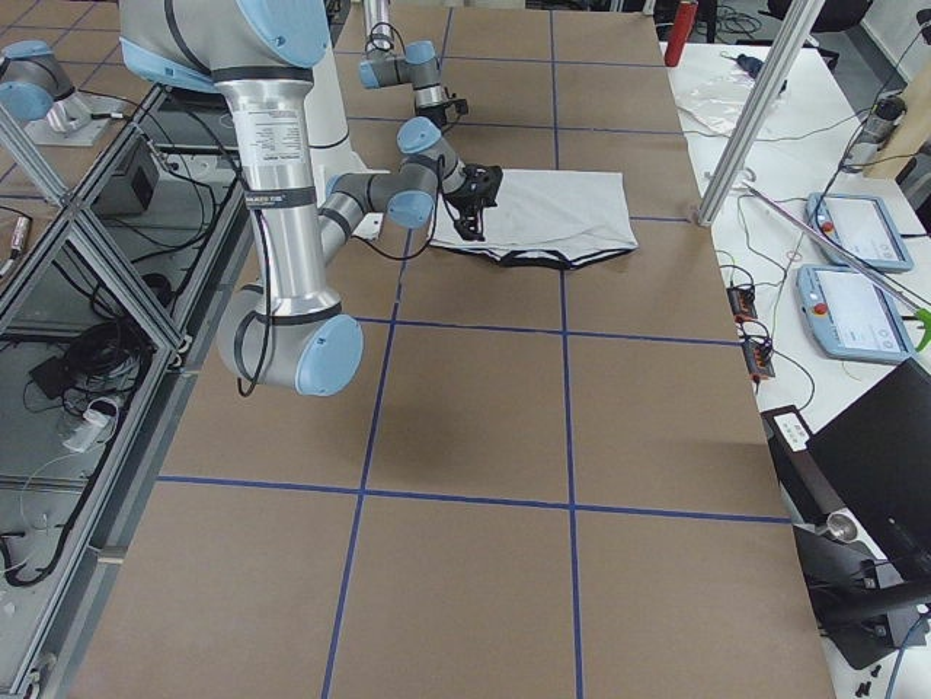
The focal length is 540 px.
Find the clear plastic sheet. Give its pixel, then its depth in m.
(719, 96), 1.973 m
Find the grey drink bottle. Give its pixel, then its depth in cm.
(889, 111), 158.3 cm
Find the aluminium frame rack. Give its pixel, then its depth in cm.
(120, 284), 179.7 cm
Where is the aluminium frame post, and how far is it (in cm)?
(803, 24), 101.2 cm
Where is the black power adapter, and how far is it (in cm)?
(53, 377), 198.1 cm
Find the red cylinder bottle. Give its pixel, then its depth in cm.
(682, 22), 199.1 cm
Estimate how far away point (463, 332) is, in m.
1.237
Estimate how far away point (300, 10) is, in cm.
60.2
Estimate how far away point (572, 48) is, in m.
1.983
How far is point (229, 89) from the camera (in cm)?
61.5
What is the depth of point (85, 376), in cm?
196.5
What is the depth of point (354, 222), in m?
0.998
